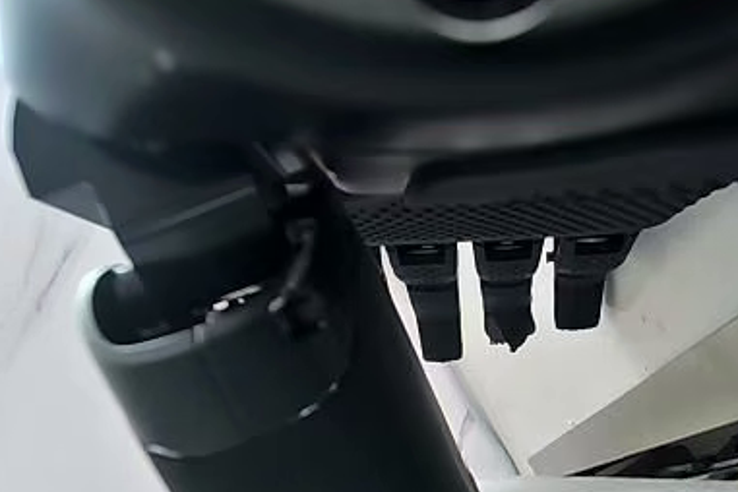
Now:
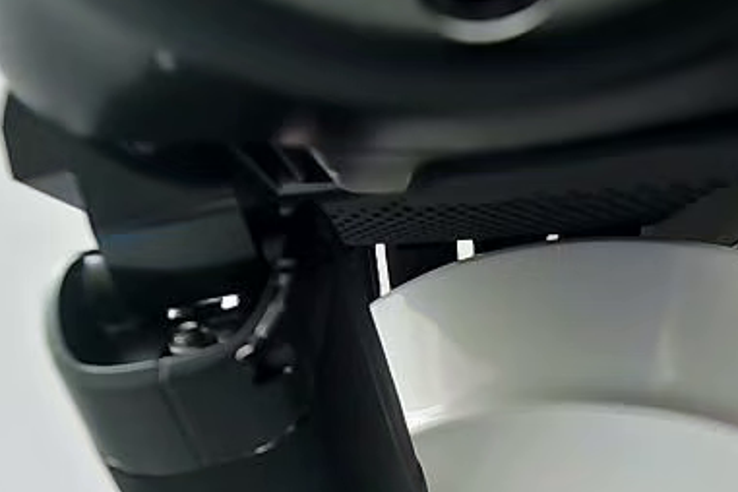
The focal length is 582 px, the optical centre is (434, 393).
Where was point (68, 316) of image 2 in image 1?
on the gripper
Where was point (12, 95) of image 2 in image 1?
on the gripper
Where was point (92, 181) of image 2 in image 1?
on the gripper
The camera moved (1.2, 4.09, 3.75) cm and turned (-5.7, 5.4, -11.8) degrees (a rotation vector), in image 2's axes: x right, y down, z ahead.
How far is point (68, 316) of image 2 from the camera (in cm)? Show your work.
Same point in image 1: it moves with the camera, so can't triangulate
Depth ≈ 6.0 cm
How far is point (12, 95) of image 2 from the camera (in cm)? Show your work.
Same point in image 1: it moves with the camera, so can't triangulate
Depth ≈ 5.6 cm
